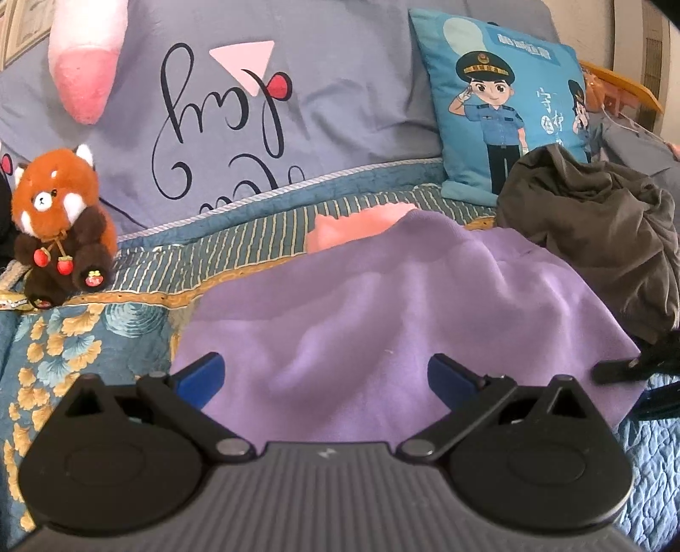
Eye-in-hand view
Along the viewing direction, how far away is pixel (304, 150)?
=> Roughly 49.0cm.
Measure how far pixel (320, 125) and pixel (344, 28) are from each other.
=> Somewhere around 18.3cm.
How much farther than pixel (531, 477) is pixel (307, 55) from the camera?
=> Depth difference is 37.6cm.
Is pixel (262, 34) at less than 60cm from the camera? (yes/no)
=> yes
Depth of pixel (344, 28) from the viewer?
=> Maybe 40.0cm.
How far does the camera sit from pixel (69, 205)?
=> Its depth is about 32.2cm.
